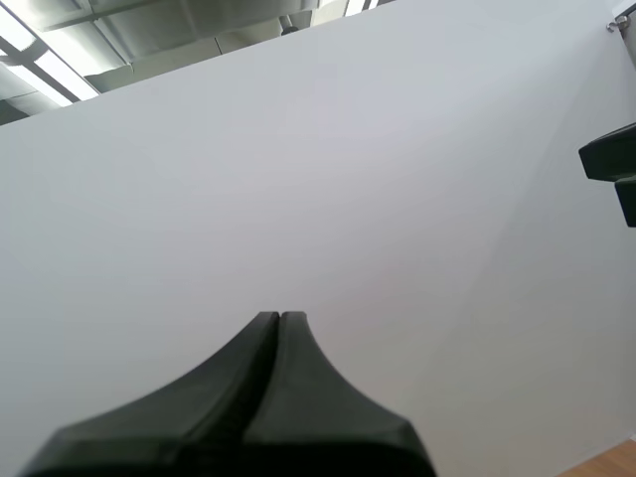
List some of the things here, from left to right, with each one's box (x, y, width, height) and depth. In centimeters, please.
1. metal bracket: [0, 38, 48, 29], 194.7 cm
2. fluorescent ceiling light: [7, 66, 65, 40], 197.4 cm
3. fluorescent ceiling light: [35, 51, 63, 49], 202.0 cm

